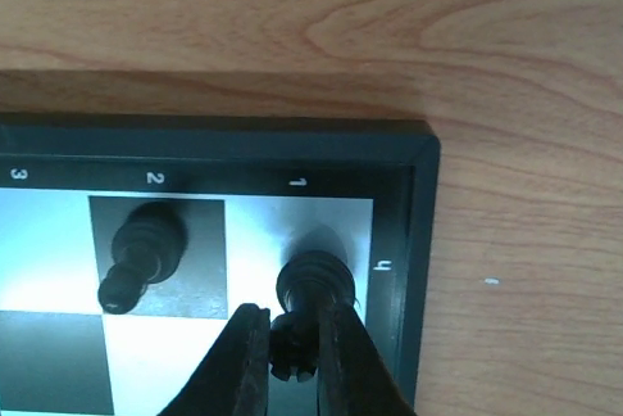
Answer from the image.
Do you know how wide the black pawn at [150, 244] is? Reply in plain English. I'd estimate 15 millimeters.
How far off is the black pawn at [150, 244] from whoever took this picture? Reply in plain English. 109 millimeters.
